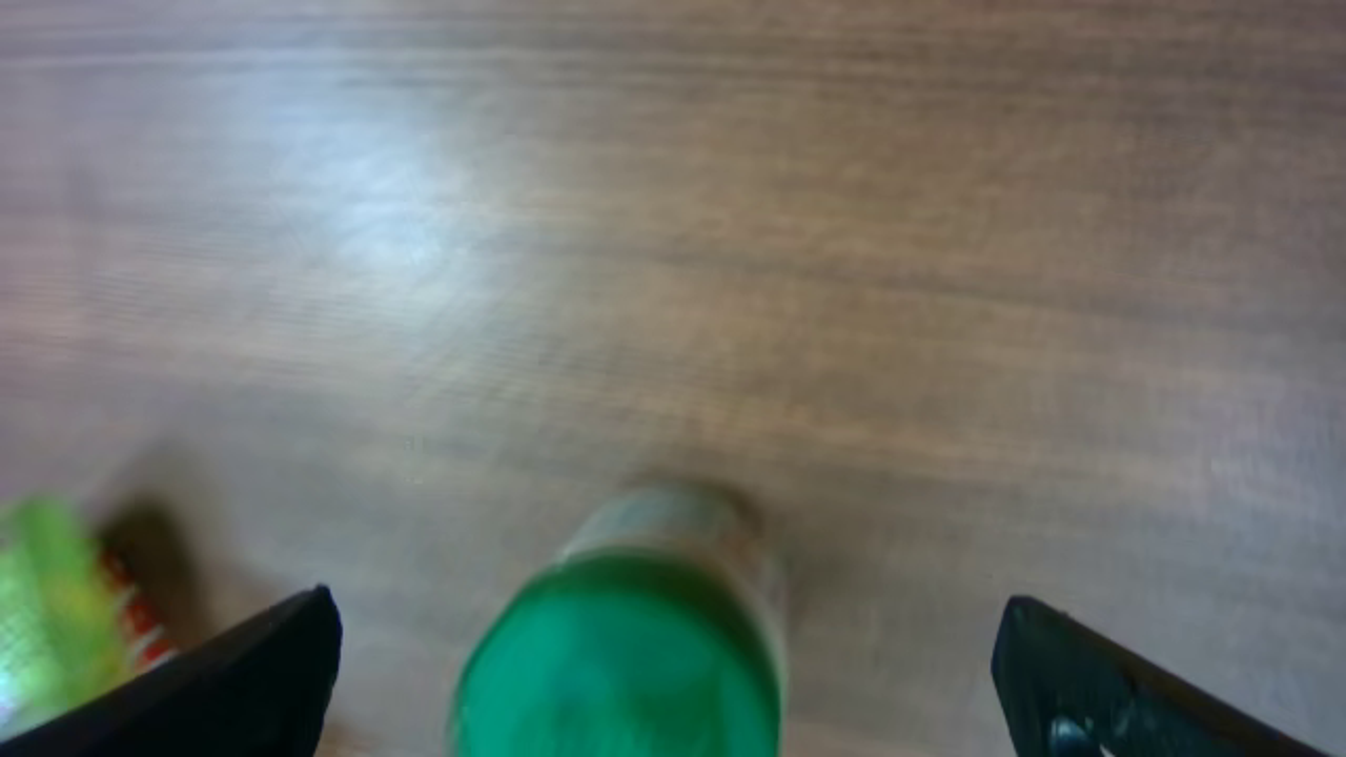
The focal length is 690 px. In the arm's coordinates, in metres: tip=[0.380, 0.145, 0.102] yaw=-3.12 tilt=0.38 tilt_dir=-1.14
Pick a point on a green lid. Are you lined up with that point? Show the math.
Green lid: at (619, 665)
Spot straight below the gripper: (727, 461)
Gap right in the image ≈ -0.012 m
Gap up in the image ≈ -0.020 m
Image right, in the arm's axes = (cos(yaw), sin(yaw)) = (cos(-3.12), sin(-3.12)) = (-1.000, -0.022)
Image up, in the arm's axes = (-sin(yaw), cos(yaw)) = (0.022, -1.000)
Move = gap right × image right + gap up × image up = -0.012 × (-1.000, -0.022) + (-0.020) × (0.022, -1.000) = (0.012, 0.020) m
Goal = tip + move = (0.380, 0.145) + (0.012, 0.020) = (0.392, 0.165) m
Length of the move = √(0.012² + 0.020²) = 0.023 m
Lined up (within 0.02 m)? 0.023 ≥ 0.02, so no
